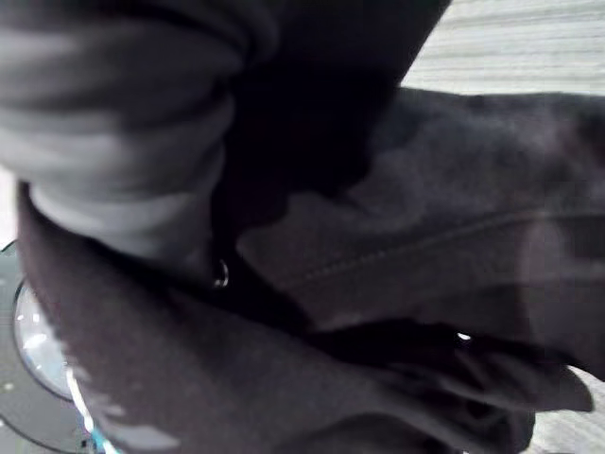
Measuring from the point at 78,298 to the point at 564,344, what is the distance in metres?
0.170

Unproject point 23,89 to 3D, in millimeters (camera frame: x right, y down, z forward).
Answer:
(-51, -29, 55)

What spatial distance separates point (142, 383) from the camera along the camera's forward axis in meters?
0.070

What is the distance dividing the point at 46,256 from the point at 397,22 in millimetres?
113

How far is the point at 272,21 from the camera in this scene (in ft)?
0.208

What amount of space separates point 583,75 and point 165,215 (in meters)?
0.717

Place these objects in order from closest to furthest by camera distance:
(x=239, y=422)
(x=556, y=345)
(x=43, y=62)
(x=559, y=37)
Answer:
(x=43, y=62), (x=239, y=422), (x=556, y=345), (x=559, y=37)

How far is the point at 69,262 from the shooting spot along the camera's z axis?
0.220ft

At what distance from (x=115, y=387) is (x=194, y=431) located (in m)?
0.023

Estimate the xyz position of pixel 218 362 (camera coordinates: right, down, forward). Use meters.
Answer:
(-0.020, 0.031, 0.077)

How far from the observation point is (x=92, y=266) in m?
0.066

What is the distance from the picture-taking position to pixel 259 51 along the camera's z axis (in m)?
0.061

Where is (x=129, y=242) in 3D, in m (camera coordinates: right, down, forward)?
(-0.036, 0.000, 0.064)

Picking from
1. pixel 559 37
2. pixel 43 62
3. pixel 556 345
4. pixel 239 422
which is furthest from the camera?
pixel 559 37

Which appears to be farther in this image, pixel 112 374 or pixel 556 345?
pixel 556 345

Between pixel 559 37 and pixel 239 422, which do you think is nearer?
pixel 239 422

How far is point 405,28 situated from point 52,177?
10.0 centimetres

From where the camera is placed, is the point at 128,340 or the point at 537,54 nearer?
the point at 128,340

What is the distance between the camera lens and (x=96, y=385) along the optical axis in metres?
0.067

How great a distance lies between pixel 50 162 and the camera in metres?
0.060

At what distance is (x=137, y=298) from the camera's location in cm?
6.7

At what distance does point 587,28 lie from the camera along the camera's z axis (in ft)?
1.618
